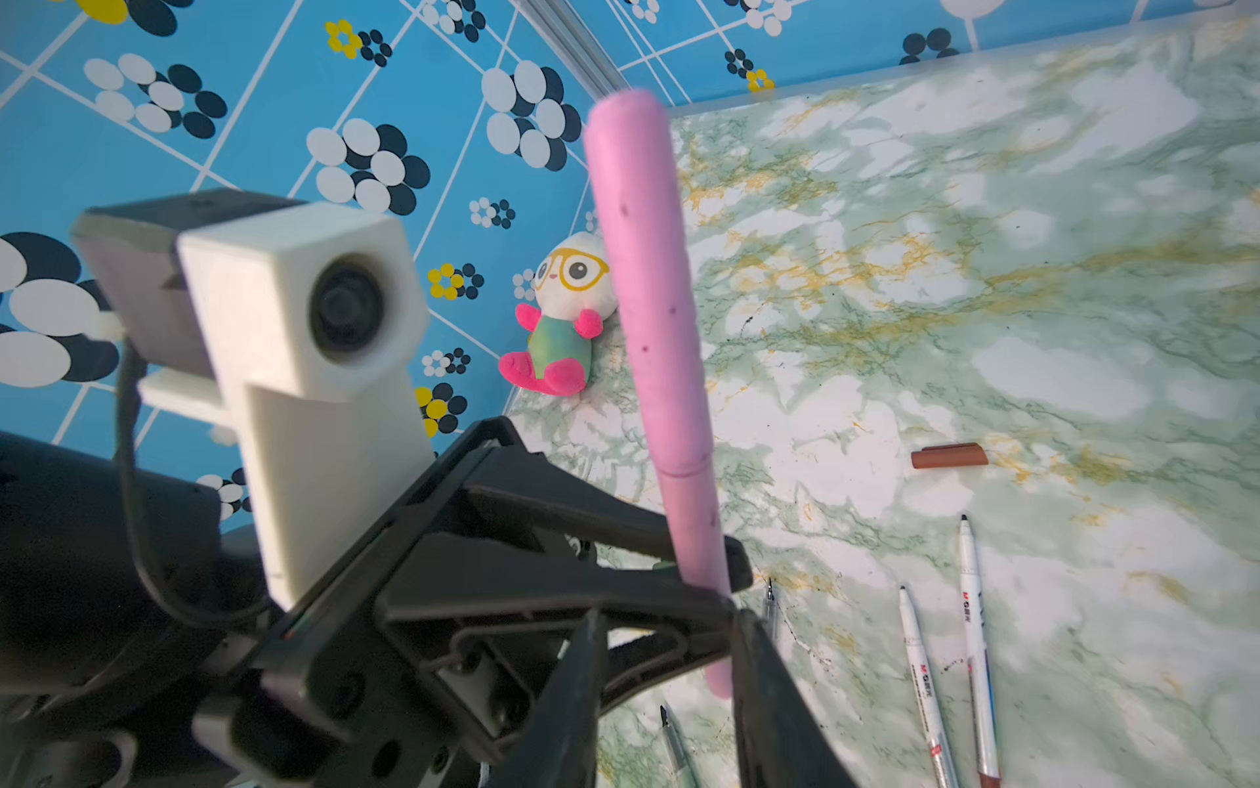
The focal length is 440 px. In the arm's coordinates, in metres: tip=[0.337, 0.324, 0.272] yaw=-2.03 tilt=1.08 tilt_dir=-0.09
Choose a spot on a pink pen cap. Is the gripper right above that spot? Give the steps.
Pink pen cap: at (644, 273)
Where the gripper would land: (661, 633)
Gap right in the picture ≈ 0.031 m, after correcting for the viewing angle (in raw pixels, the point is left of the landing spot)
Gap up in the picture ≈ 0.043 m
Picture right, in the arm's axes = (cos(yaw), sin(yaw)) = (cos(-2.03), sin(-2.03)) = (-0.443, -0.896)
Picture up, in the arm's axes = (-sin(yaw), cos(yaw)) = (0.896, -0.443)
Move = gap right · picture right + gap up · picture up = 0.031 · (-0.443, -0.896) + 0.043 · (0.896, -0.443) = (0.025, -0.047) m
Target = tip + move = (0.337, 0.324) + (0.025, -0.047) = (0.362, 0.277) m
Distance to move = √(0.025² + (-0.047)²) = 0.053 m
Lined up (within 0.02 m)? 0.053 ≥ 0.02, so no
